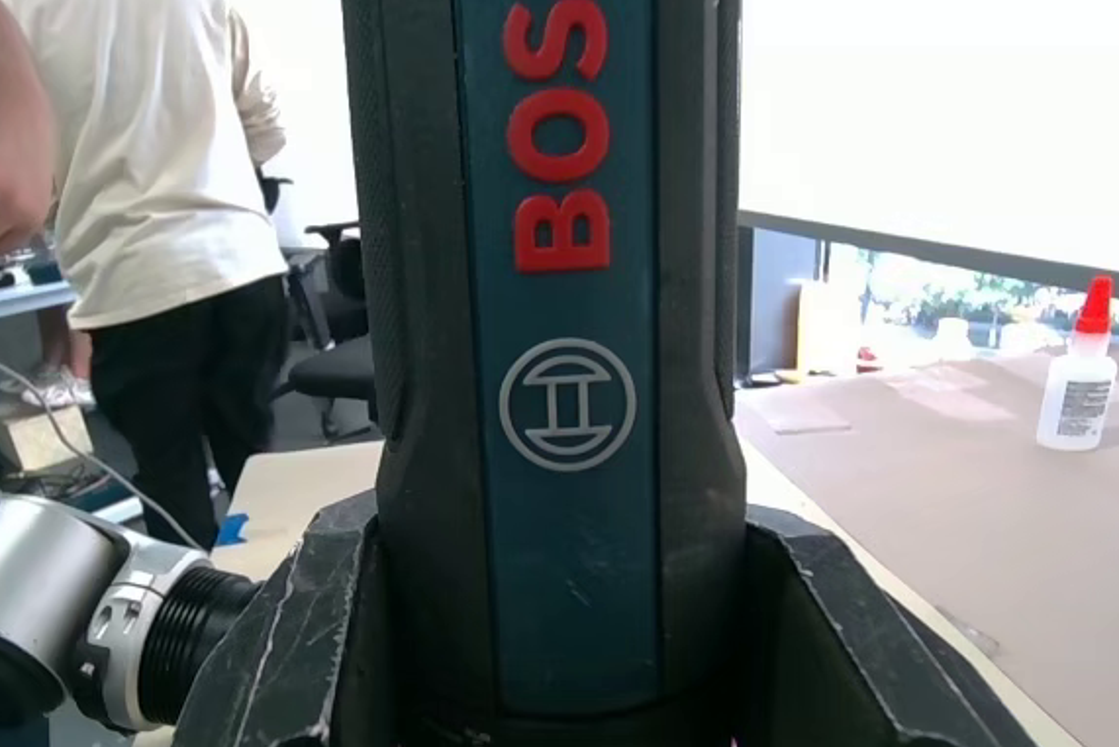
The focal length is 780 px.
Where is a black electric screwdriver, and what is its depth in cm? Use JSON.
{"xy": [545, 110], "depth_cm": 6.1}
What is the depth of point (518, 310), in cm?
6.4
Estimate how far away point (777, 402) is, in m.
0.651
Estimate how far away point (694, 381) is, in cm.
6.7
